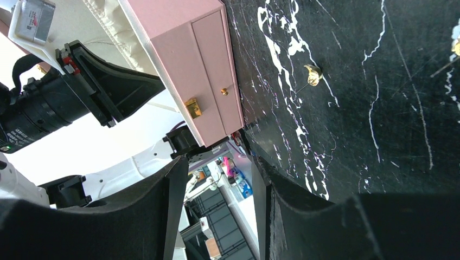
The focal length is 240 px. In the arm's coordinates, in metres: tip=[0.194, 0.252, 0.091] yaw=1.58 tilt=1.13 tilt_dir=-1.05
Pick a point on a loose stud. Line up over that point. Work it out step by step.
Loose stud: pixel (312, 73)
Going straight down, the gripper lands at: (320, 104)
Gap right in the image ≈ -0.017 m
Gap up in the image ≈ 0.020 m
Image right, in the arm's axes = (cos(yaw), sin(yaw)) = (cos(1.58), sin(1.58)) = (-0.009, 1.000)
Image up, in the arm's axes = (-sin(yaw), cos(yaw)) = (-1.000, -0.009)
Move = gap right × image right + gap up × image up = -0.017 × (-0.009, 1.000) + 0.020 × (-1.000, -0.009) = (-0.020, -0.017) m
Target = tip + move = (0.194, 0.252) + (-0.020, -0.017) = (0.174, 0.235) m
Length of the move = √((-0.020)² + (-0.017)²) = 0.026 m
Already lined up (within 0.02 m)? 0.026 ≥ 0.02, so no
